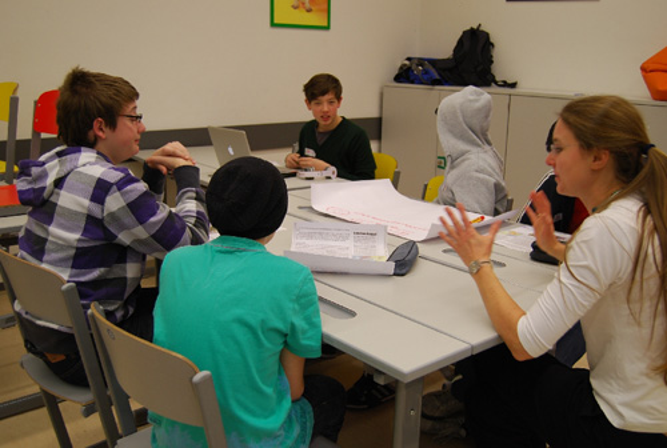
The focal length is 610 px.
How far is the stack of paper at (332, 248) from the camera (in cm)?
176.1
